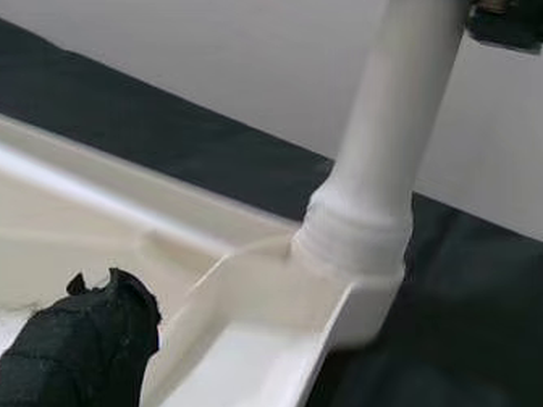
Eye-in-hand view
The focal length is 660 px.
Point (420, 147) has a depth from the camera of 32.9 cm.
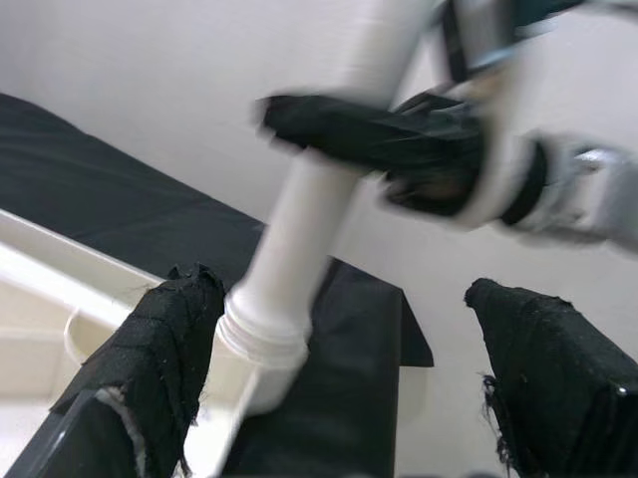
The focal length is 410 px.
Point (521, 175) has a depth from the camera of 19.3 cm.
